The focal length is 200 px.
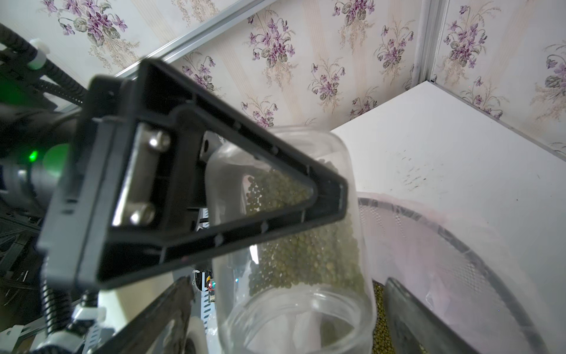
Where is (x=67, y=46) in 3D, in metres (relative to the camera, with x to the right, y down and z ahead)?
(-0.463, -0.256, 0.421)

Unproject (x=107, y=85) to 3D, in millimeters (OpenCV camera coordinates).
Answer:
(-62, -29, 69)

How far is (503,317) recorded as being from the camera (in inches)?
5.43

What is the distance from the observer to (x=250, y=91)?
1.899 feet

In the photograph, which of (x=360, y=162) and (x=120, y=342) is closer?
(x=120, y=342)

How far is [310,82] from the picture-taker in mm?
609

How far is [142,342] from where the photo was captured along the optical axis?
6.7 cm

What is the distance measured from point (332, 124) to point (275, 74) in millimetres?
286

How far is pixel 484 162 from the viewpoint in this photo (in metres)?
0.450

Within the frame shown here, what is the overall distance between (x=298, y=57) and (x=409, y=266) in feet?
1.744

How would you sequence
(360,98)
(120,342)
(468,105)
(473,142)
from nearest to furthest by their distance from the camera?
(120,342)
(473,142)
(468,105)
(360,98)

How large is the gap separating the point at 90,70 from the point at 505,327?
755 millimetres

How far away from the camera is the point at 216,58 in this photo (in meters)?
0.502

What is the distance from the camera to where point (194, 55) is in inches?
19.13

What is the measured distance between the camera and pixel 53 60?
43.0 cm

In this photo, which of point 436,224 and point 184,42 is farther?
point 184,42

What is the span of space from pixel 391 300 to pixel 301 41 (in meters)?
0.585

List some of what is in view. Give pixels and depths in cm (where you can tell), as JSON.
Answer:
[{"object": "mesh bin", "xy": [436, 260]}, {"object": "mung beans", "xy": [306, 261]}, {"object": "lidless jar", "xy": [306, 239]}, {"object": "white counter", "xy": [443, 146], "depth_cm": 50.6}]
